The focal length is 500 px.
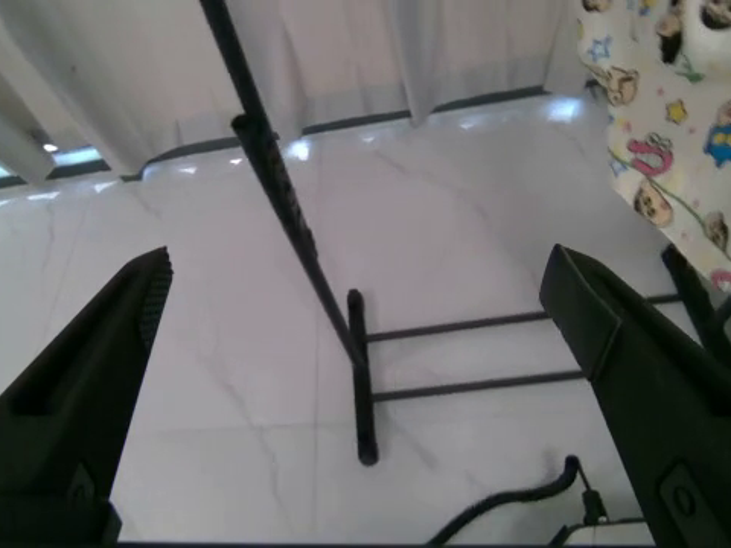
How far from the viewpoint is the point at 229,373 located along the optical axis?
1127 mm

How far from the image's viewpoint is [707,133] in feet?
1.714

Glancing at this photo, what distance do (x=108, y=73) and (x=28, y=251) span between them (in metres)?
0.591

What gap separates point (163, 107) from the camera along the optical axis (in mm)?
1387

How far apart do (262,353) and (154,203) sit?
0.630 m

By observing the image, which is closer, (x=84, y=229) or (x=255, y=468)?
(x=255, y=468)

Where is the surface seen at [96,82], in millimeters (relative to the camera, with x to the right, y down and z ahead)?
(-721, -515, 1257)

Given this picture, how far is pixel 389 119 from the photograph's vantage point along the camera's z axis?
4.766 ft

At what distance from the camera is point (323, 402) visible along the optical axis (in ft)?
3.508

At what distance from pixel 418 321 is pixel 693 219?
0.654 m

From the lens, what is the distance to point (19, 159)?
4.497ft

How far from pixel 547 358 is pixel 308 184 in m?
0.762

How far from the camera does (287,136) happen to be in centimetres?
144.6

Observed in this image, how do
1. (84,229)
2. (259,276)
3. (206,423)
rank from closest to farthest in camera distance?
(206,423)
(259,276)
(84,229)

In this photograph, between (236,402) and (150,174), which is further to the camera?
(150,174)

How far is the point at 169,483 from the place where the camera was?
101.5cm

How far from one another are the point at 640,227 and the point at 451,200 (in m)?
0.431

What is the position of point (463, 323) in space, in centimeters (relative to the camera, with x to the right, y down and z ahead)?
(21.5, 11.0, 111.7)

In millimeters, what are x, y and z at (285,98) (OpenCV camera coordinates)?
(-223, -489, 1356)

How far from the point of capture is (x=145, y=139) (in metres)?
1.450

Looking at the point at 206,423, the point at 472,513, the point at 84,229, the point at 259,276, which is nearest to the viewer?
the point at 472,513

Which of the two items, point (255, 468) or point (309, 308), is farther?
point (309, 308)

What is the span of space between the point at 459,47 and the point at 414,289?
0.664 meters
